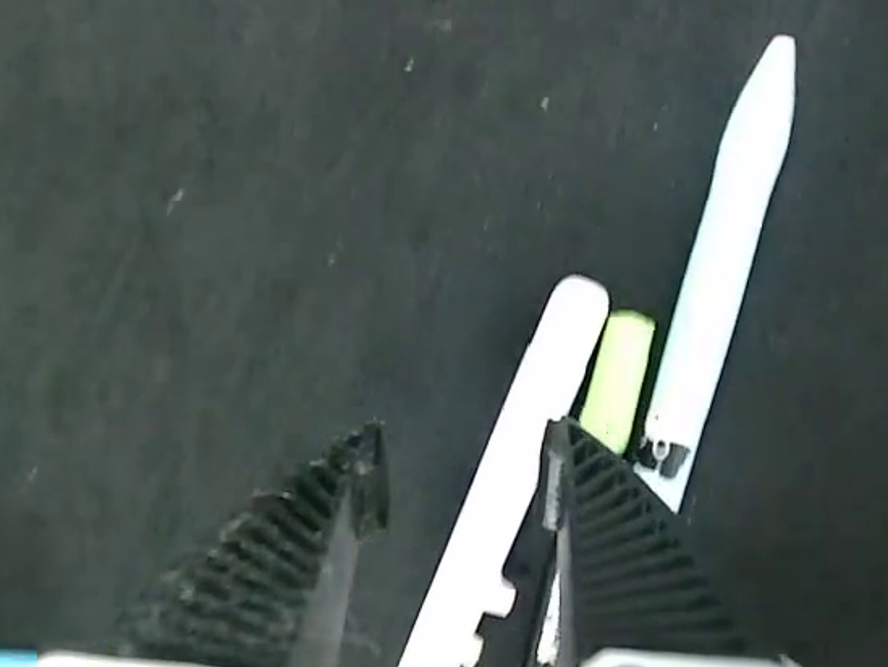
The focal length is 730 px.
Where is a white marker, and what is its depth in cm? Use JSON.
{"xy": [754, 141], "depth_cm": 13.2}
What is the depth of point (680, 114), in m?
0.14
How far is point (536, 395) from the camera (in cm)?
13.9
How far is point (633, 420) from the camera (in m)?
0.15
